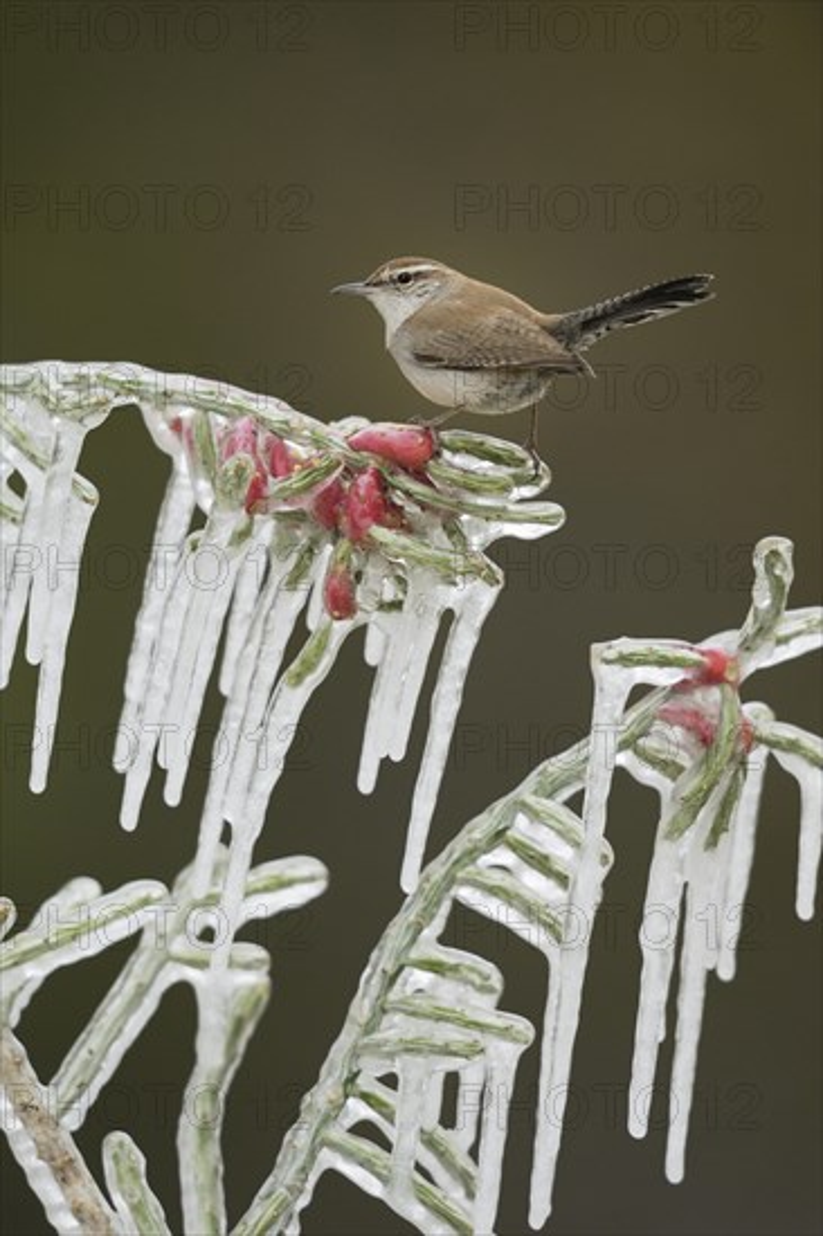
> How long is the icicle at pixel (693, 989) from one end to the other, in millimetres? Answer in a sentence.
Lengthwise, the icicle at pixel (693, 989) comes in at around 109 millimetres.
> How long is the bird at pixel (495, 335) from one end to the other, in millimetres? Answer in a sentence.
Lengthwise, the bird at pixel (495, 335) comes in at around 131 millimetres.
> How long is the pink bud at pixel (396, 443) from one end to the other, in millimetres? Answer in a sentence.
Lengthwise, the pink bud at pixel (396, 443) comes in at around 24 millimetres.
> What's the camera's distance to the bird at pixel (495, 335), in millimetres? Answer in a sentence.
The bird at pixel (495, 335) lies at roughly 1085 millimetres from the camera.
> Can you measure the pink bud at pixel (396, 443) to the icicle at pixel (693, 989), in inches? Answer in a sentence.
The Euclidean distance from the pink bud at pixel (396, 443) to the icicle at pixel (693, 989) measures 6.9 inches.
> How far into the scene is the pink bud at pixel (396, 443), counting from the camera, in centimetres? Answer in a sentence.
The camera sees the pink bud at pixel (396, 443) at a depth of 90.2 centimetres.
